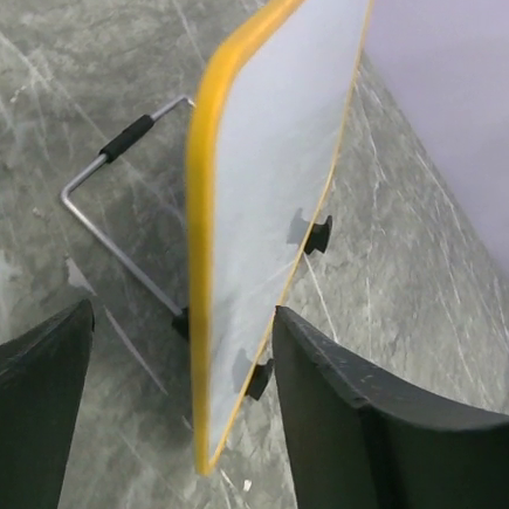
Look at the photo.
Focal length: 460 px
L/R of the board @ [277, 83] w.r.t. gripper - right
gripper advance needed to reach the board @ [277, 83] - 4.7 centimetres
